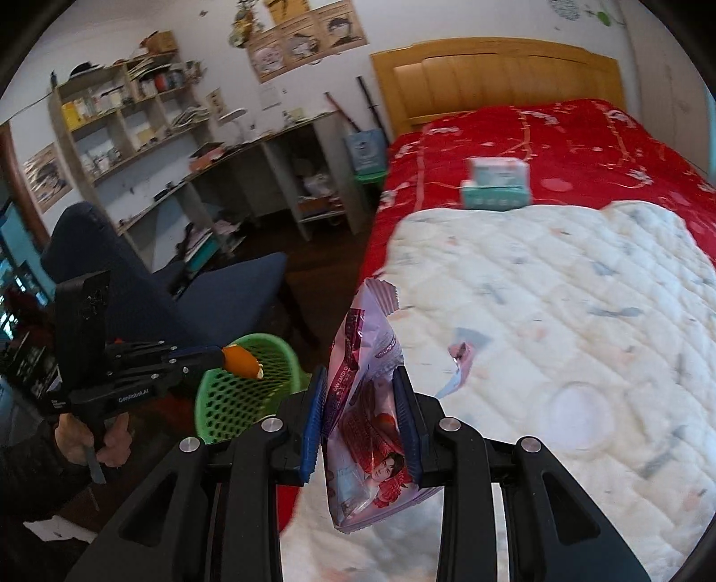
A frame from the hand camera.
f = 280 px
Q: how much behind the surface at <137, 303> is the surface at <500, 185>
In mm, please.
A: 95 mm.
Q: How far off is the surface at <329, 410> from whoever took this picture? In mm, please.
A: 104 mm.
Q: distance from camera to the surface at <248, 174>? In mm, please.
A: 2017 mm.
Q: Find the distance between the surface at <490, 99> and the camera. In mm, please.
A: 1165 mm.
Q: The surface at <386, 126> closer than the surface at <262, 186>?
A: Yep.
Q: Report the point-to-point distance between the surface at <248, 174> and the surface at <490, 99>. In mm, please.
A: 1924 mm.
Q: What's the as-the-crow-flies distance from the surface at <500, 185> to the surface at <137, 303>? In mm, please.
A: 767 mm.
